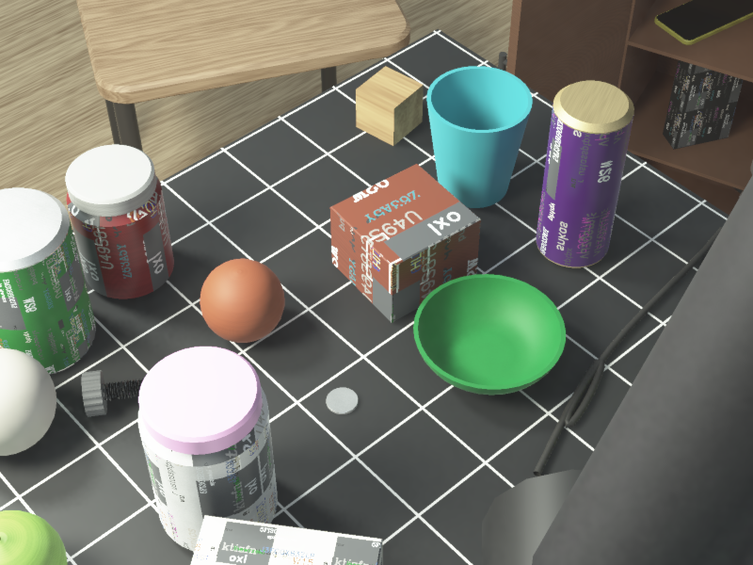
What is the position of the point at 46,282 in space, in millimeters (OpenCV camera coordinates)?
(-205, 0, 787)

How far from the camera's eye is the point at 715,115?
1948mm

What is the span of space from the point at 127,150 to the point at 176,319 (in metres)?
0.12

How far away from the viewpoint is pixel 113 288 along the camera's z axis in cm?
87.9

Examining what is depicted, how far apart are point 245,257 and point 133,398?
0.474 feet

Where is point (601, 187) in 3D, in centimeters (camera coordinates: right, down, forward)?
(15.2, -6.4, 85.4)

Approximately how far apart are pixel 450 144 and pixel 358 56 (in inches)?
33.97

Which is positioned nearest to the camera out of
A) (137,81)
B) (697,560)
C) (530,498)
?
(697,560)

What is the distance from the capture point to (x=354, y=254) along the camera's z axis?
878 millimetres

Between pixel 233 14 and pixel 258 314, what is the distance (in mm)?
1037

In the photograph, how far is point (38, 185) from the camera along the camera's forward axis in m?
2.22

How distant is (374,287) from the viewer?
87.5 cm

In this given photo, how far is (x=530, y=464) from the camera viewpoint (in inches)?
31.41

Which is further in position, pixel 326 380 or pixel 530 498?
pixel 326 380

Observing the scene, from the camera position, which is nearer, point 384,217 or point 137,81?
point 384,217

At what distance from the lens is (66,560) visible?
0.72m

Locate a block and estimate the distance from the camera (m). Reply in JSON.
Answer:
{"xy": [389, 105], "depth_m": 0.980}

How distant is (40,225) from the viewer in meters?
0.79
